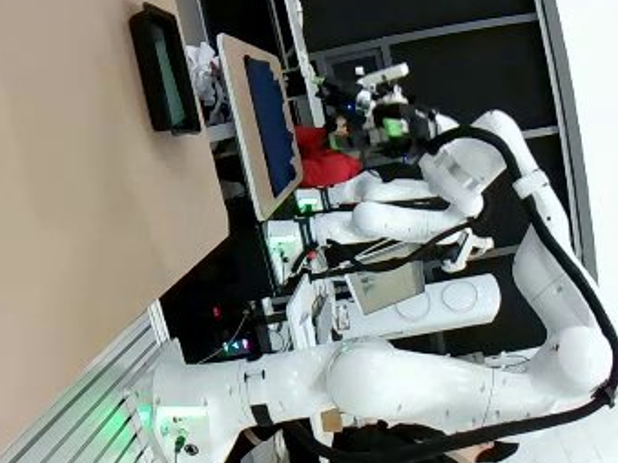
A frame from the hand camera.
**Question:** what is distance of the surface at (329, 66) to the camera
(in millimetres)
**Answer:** About 4810 millimetres.

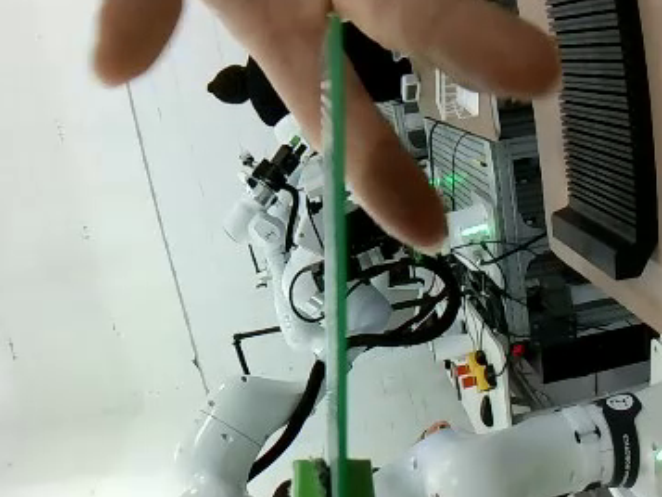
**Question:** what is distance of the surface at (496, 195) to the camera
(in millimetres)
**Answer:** About 1844 millimetres.

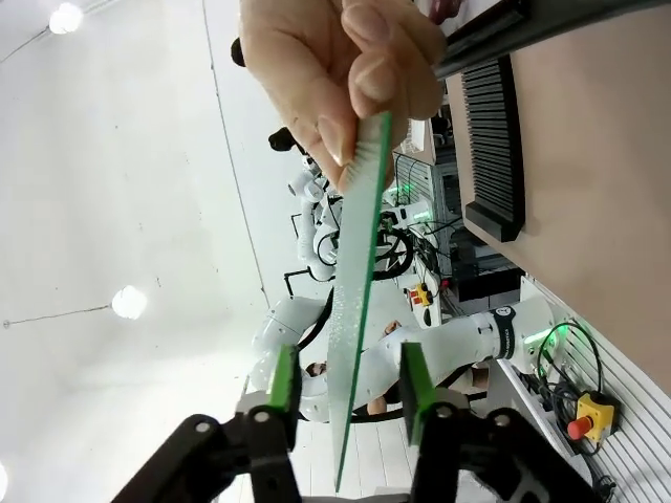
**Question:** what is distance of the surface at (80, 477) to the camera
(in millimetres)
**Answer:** About 2643 millimetres.

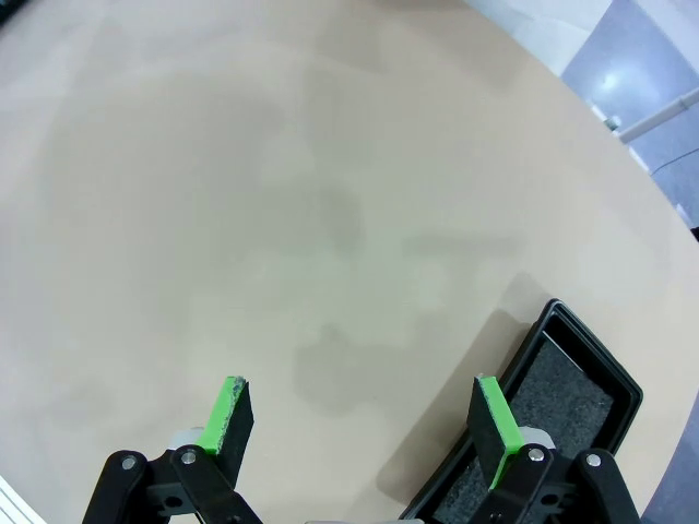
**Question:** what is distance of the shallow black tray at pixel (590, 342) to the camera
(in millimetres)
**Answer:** About 257 millimetres.

